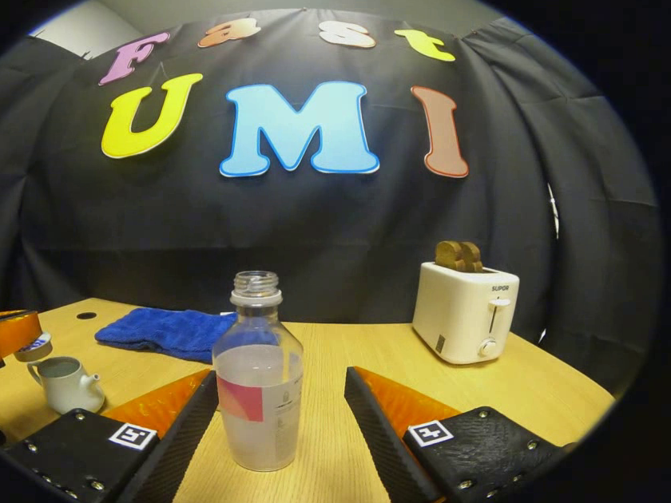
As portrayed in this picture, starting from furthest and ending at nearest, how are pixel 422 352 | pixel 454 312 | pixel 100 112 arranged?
pixel 100 112, pixel 422 352, pixel 454 312

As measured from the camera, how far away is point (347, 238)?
53.9 cm

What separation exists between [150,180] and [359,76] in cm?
62.3

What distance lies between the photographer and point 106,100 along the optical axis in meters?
0.45

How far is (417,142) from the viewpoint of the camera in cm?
53.0

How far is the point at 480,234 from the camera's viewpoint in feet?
1.80

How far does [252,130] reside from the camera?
1.689 ft

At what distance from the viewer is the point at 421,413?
0.284 ft

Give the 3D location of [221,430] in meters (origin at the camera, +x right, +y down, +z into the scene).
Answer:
(-0.104, 0.209, 0.181)

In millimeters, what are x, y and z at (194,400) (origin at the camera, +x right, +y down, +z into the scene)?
(-62, 80, 87)

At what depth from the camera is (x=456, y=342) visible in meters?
0.32

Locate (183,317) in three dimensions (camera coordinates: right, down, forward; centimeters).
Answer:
(-27.4, 13.8, 39.5)

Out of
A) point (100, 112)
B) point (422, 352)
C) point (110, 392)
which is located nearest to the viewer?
point (110, 392)

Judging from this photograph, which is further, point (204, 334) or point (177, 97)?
point (177, 97)

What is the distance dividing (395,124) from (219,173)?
1.412 ft

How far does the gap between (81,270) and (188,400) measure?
804 mm

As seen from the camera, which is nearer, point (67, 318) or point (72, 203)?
point (67, 318)

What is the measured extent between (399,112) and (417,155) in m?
0.13

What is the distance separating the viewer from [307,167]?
0.53m

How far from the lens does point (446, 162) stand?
535 mm

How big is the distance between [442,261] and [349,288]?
21.2 centimetres

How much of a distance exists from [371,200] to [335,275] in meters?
0.20
